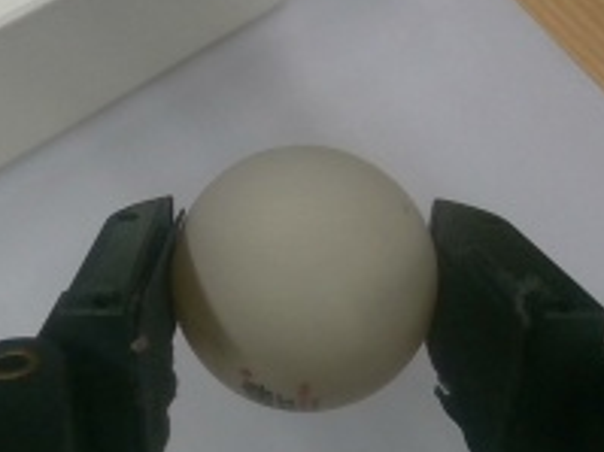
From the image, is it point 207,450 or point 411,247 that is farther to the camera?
point 207,450

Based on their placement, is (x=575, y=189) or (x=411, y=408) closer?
(x=411, y=408)

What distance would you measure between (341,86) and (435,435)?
159 millimetres

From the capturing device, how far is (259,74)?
0.30 meters

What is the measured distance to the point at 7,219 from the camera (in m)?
0.26

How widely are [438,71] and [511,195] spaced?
69 millimetres

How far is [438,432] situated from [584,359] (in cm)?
21.0

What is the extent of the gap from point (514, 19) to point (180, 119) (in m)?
0.18

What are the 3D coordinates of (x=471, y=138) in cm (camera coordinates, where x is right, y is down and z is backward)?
(7.9, -4.1, -31.8)

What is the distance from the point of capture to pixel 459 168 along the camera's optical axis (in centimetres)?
31.2

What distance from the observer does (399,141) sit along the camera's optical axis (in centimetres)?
31.0

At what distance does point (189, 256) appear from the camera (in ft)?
0.31

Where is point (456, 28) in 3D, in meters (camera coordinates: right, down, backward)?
(0.076, -0.098, -0.335)

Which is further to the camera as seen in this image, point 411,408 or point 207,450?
point 411,408

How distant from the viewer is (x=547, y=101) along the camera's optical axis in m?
0.33

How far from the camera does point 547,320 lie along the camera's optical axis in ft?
0.24

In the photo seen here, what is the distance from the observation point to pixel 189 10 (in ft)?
0.83

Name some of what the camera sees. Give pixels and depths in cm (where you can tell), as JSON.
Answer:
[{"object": "ball", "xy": [308, 274]}, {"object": "white sheet", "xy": [444, 83], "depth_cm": 32.5}]
